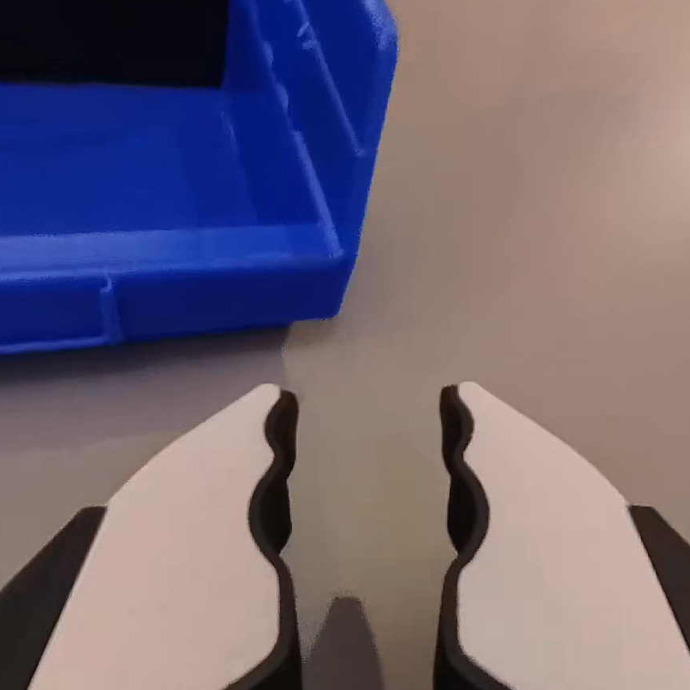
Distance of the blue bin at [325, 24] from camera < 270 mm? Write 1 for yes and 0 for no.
1
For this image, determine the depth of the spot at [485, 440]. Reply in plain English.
I'd say 105 mm.
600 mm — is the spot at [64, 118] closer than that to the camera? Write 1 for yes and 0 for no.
1
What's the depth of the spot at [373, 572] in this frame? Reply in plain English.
Around 176 mm.
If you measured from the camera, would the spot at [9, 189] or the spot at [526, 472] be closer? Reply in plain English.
The spot at [526, 472].
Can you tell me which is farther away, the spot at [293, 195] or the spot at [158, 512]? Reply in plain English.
Looks like the spot at [293, 195].
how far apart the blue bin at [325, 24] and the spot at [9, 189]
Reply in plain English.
roughly 132 mm
